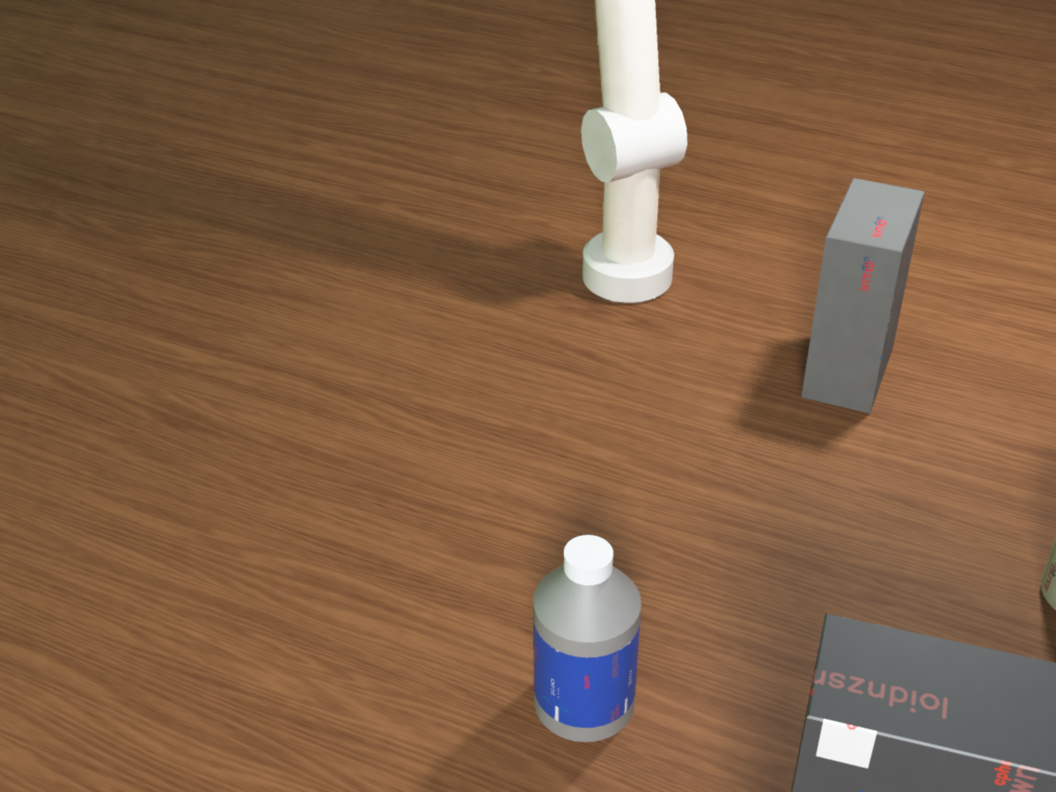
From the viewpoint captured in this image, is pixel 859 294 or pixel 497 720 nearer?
pixel 497 720

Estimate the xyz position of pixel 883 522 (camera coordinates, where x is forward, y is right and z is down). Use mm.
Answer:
(1037, 276, 98)

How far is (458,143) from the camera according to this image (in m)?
1.521

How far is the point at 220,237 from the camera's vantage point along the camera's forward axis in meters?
1.370

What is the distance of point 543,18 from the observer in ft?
5.877

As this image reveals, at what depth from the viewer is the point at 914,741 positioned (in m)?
0.531

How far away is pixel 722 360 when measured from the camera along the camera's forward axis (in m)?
1.200

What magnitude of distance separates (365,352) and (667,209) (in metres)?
0.384

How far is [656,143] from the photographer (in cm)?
118.0

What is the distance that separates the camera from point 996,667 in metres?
0.560

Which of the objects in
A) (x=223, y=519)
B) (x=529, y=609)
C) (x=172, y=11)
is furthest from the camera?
(x=172, y=11)

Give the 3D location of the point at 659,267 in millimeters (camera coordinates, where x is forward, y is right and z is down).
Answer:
(1258, 124, -121)

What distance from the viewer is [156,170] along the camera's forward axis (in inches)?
58.23

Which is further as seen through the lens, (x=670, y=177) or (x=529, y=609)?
(x=670, y=177)

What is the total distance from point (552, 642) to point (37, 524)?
45.5 centimetres

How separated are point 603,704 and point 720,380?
15.85 inches

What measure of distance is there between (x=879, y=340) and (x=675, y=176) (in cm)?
43.4

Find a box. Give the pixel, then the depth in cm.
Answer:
[861,293], 107.3 cm
